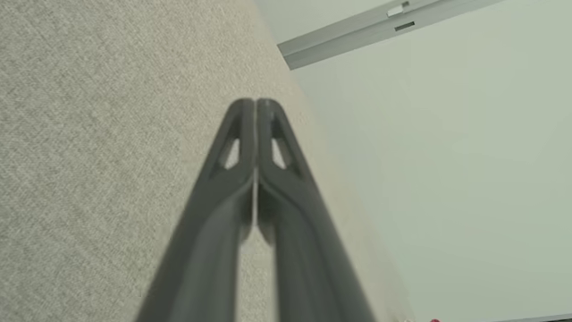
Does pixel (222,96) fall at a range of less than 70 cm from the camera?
yes

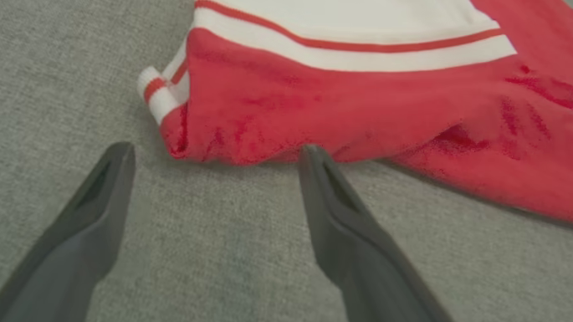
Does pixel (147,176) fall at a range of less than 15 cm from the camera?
yes

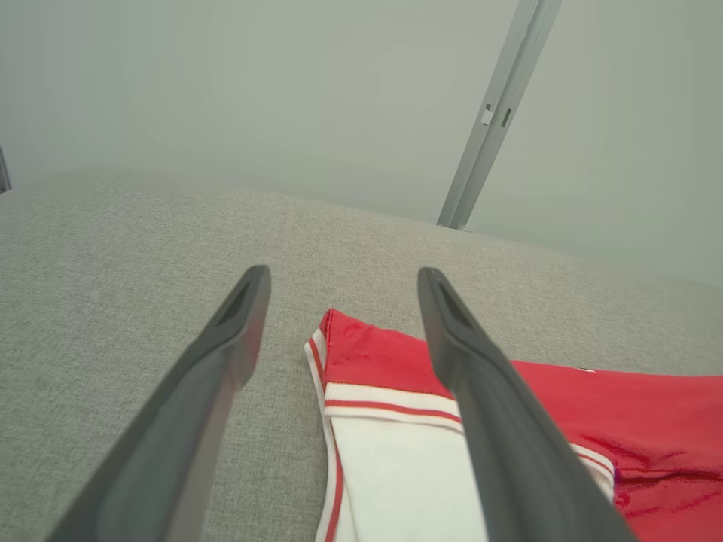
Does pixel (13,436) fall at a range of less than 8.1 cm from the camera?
no

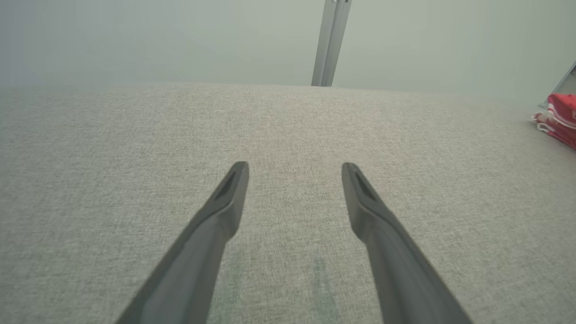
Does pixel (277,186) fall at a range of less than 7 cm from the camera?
no

